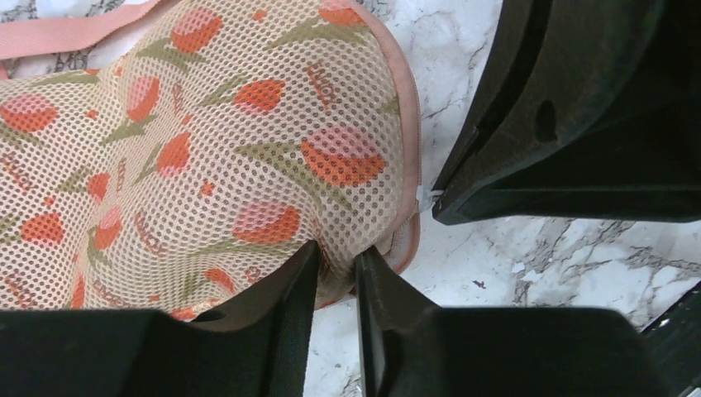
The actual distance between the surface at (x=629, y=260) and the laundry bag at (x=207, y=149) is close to 0.249 m.
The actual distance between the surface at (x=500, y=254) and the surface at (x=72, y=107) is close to 0.265 m.
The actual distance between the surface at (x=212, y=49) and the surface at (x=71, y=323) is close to 0.155 m.
